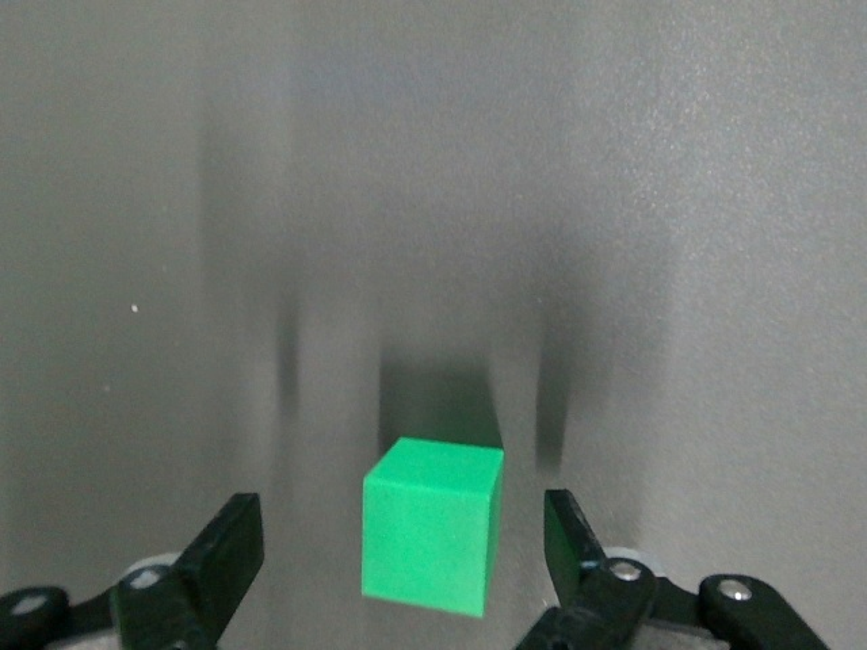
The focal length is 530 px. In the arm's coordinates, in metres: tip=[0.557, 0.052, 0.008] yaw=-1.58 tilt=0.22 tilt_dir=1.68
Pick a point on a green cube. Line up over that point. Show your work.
Green cube: pixel (430, 524)
Spot straight below the gripper: (404, 529)
Offset right in the picture ≈ 0.014 m
Offset up in the picture ≈ 0.014 m
Picture right, in the arm's axes = (cos(yaw), sin(yaw)) = (cos(-1.58), sin(-1.58)) = (-0.009, -1.000)
Picture up, in the arm's axes = (-sin(yaw), cos(yaw)) = (1.000, -0.009)
Move = offset right × picture right + offset up × picture up = 0.014 × (-0.009, -1.000) + 0.014 × (1.000, -0.009) = (0.014, -0.014) m
Target = tip + move = (0.557, 0.052) + (0.014, -0.014) = (0.571, 0.038) m
Length of the move = √(0.014² + (-0.014)²) = 0.01980 m
Already lined up (within 0.02 m)? 0.01980 < 0.02, so yes
